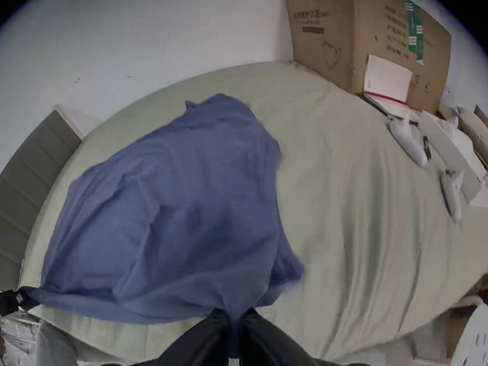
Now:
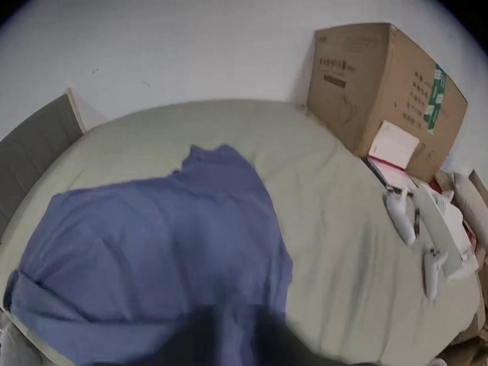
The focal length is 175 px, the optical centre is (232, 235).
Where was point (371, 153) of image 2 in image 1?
[366, 88]
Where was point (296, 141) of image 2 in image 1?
[287, 89]
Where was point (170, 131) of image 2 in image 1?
[164, 110]
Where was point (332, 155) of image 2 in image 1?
[327, 94]
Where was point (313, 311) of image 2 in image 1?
[333, 232]
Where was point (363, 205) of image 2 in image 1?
[366, 133]
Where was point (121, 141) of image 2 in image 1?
[120, 132]
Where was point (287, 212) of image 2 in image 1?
[289, 146]
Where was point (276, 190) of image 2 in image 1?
[275, 130]
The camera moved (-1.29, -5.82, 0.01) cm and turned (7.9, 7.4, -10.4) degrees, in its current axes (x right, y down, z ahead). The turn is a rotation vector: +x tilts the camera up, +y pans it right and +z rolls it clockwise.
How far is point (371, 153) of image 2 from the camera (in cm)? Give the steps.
Match in image 1: (366, 88)
Lens distortion: too large to triangulate
Depth ≈ 42.4 cm
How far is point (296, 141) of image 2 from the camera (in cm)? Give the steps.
Match in image 1: (287, 89)
Lens distortion: too large to triangulate
Depth ≈ 46.3 cm
